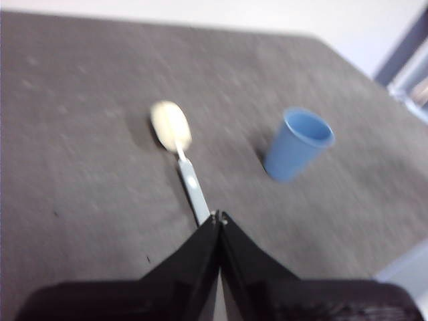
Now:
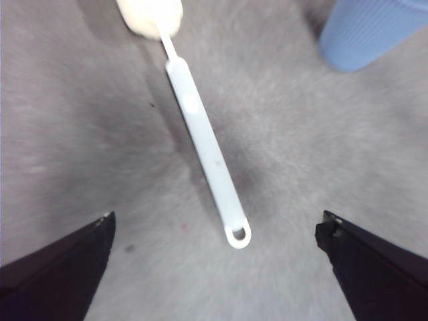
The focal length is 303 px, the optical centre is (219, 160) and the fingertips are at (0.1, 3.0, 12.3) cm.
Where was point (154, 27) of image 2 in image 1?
[174, 143]
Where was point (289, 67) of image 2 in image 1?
[247, 175]
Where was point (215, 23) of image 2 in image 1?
[206, 148]
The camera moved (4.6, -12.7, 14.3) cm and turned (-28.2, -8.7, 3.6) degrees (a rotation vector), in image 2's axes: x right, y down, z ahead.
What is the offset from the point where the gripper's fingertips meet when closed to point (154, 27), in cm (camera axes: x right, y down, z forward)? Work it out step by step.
In image 1: (174, 143)
Lens distortion: small
Corrected for the turn = (174, 143) rotated by (28.2, 8.7, -3.6) degrees = (211, -22)
Disparity in x = 211 - 154 = 57 px
Pixels from centre = 211 - 219 = -8 px
Depth = (focal length * move right - pixels from centre * move ahead) / disparity = (303 * 4.6 - (-8) * 14.3) / 57 = (1393.8 - (-114.4)) / 57 = 1508.2 / 57 = 26.5 cm
Right of the camera = (x - centre x) * depth / focal length = (154 - 219) * 26.5 / 303 = -5.7 cm
Down from the camera = (y - centre y) * depth / focal length = (27 - 160) * 26.5 / 303 = -11.6 cm
Offset = (right, down, depth) - fingertips = (-5.7, -11.6, 26.5) - (0.1, 3.0, 12.3) = (-5.8, -14.6, 14.2) cm
Would closing now pinch that exact spot? no
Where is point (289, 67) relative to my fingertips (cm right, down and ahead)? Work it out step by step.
In image 1: (247, 175)
Lens distortion: small
Corrected for the turn = (247, 175) rotated by (28.2, 8.7, -3.6) degrees = (297, 10)
Disparity in y = 10 - 67 = -57 px
Pixels from centre = 10 - 160 = -150 px
Depth = (focal length * move down - pixels from centre * move ahead) / disparity = (303 * (-12.7) - (-150) * 14.3) / (-57) = (-3848.1 - (-2145)) / (-57) = -1703.1 / (-57) = 29.9 cm
Right of the camera = (x - centre x) * depth / focal length = (289 - 219) * 29.9 / 303 = 6.9 cm
Down from the camera = (y - centre y) * depth / focal length = (67 - 160) * 29.9 / 303 = -9.2 cm
Offset = (right, down, depth) - fingertips = (6.9, -9.2, 29.9) - (0.1, 3.0, 12.3) = (6.8, -12.2, 17.6) cm
Would closing now pinch that exact spot? no
